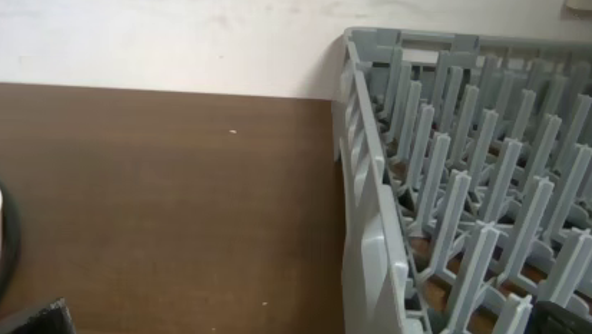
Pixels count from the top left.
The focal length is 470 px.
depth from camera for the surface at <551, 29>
57.0cm
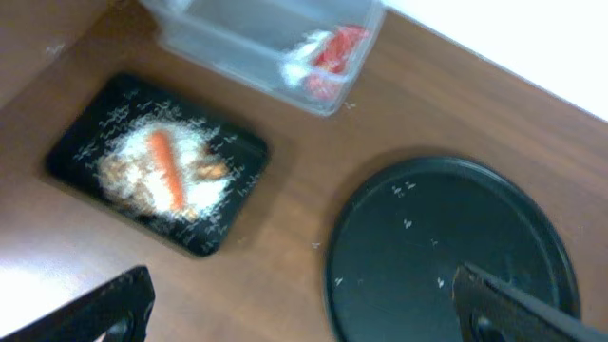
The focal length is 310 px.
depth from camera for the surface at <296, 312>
41.6cm
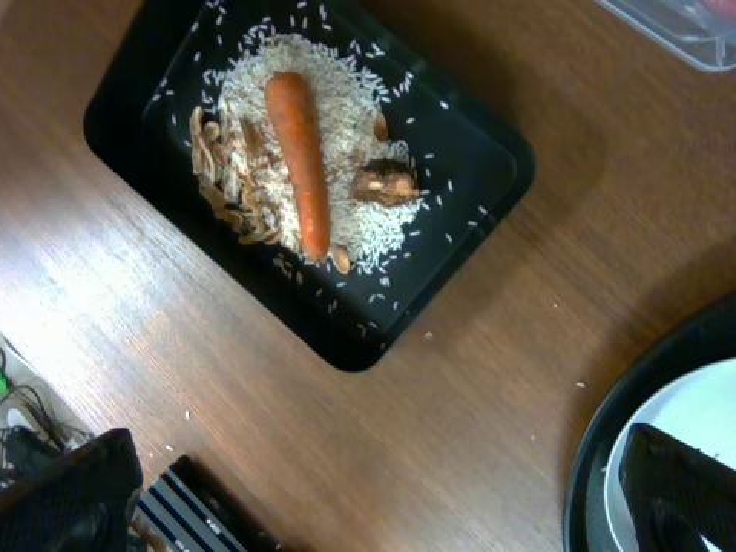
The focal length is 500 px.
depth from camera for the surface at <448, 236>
33.6cm
